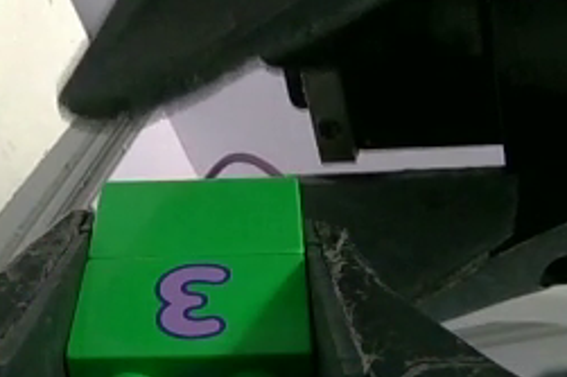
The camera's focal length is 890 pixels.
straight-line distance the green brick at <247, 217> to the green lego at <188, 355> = 1.1 inches
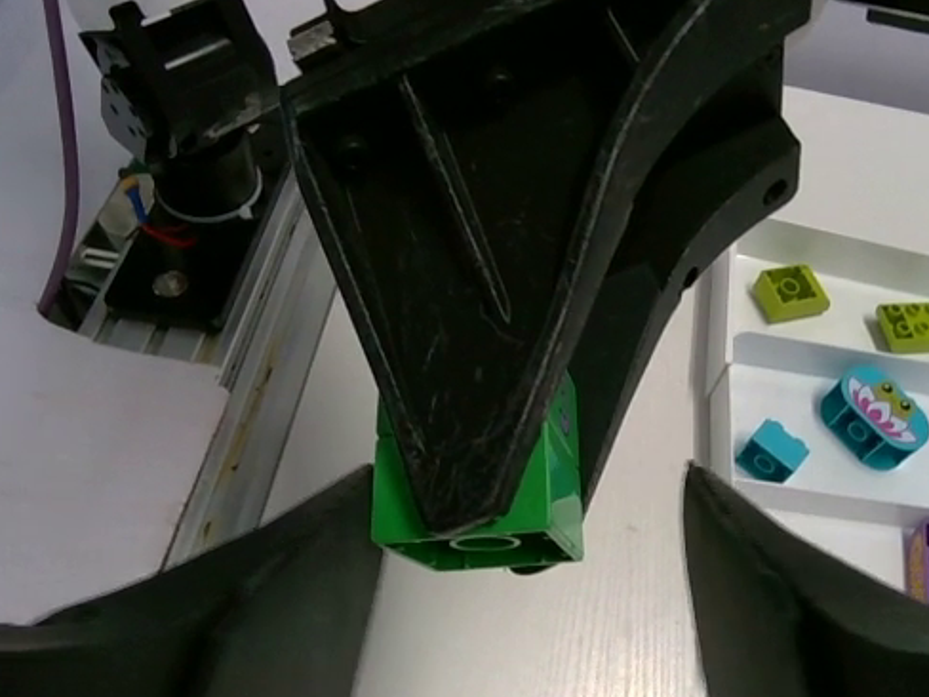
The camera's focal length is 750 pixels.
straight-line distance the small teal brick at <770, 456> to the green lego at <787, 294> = 5.4 inches
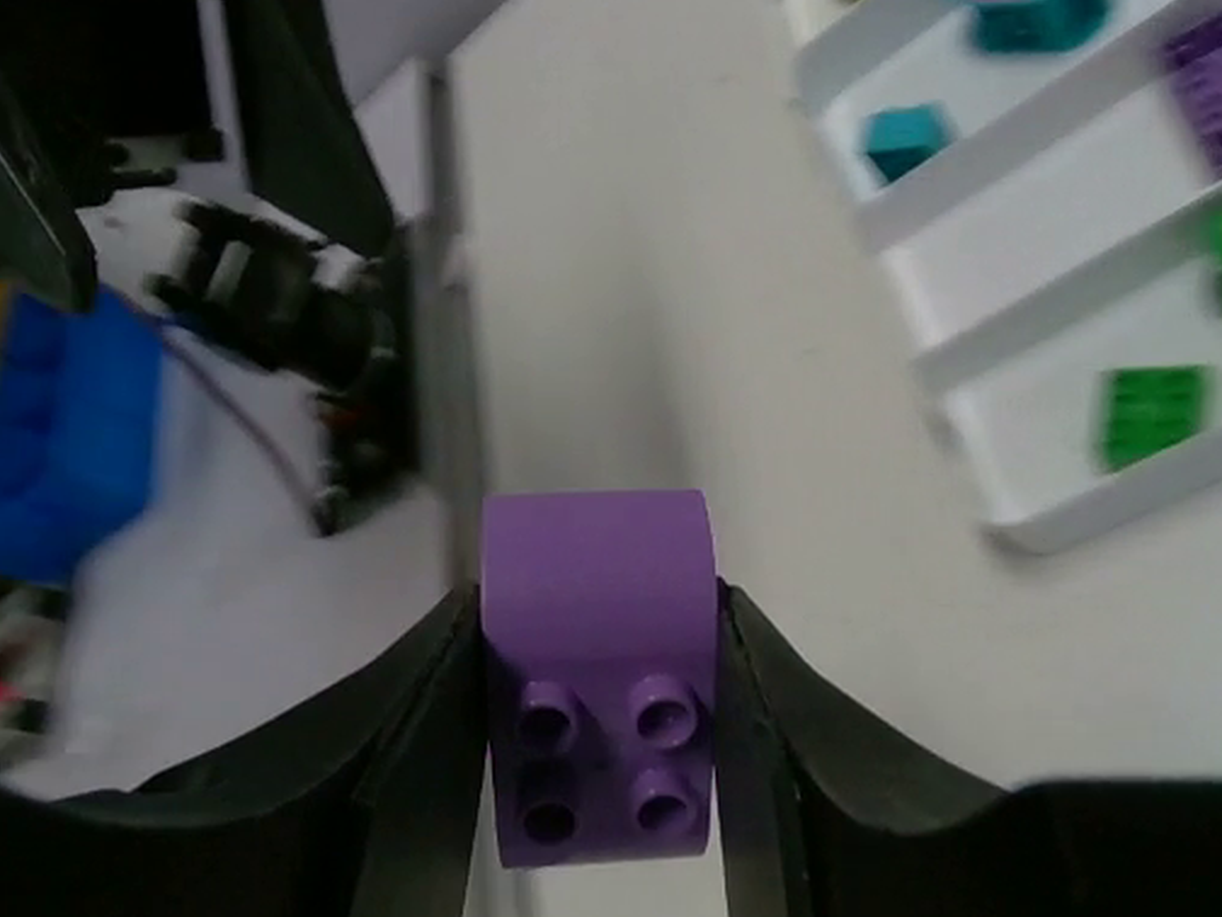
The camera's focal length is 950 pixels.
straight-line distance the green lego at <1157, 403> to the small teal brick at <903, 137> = 6.3 inches
